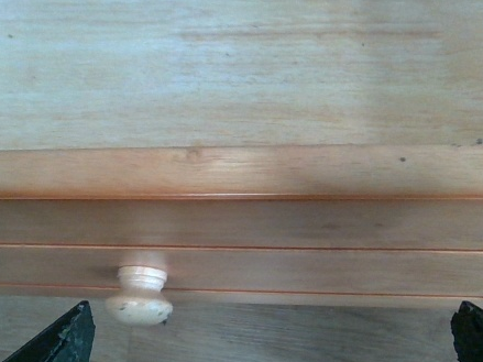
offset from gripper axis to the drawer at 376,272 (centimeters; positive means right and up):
(+4.3, -2.5)
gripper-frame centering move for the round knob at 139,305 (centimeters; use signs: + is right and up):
(-4.1, -3.8)
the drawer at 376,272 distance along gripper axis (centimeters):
4.7
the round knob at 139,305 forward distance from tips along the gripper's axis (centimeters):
4.4
